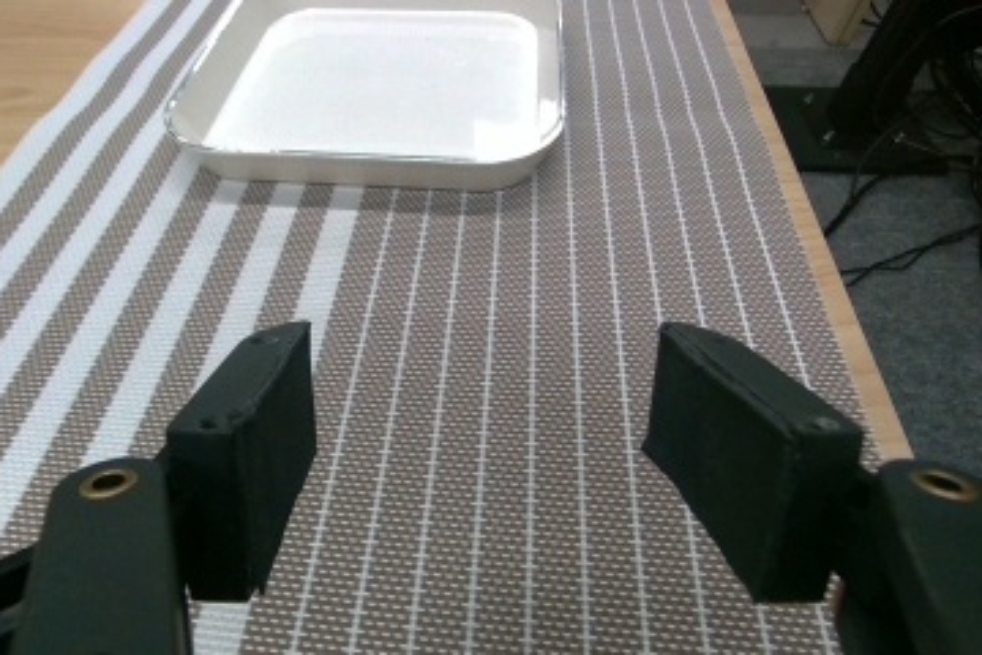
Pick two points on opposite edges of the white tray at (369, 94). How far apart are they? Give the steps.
Physical size ≈ 15.3 cm
Edge pixels: (175, 95), (560, 95)
Size in the image = 560 - 175 = 385 px
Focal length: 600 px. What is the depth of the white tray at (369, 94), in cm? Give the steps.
Distance from the camera = focal length · physical size / size in the image = 600 · 15.3 / 385 = 23.8 cm
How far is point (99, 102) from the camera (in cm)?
26.6
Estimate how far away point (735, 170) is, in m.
0.222
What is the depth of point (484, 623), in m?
0.132
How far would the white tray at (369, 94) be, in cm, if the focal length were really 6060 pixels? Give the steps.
Distance from the camera = focal length · physical size / size in the image = 6060 · 15.3 / 385 = 240.8 cm
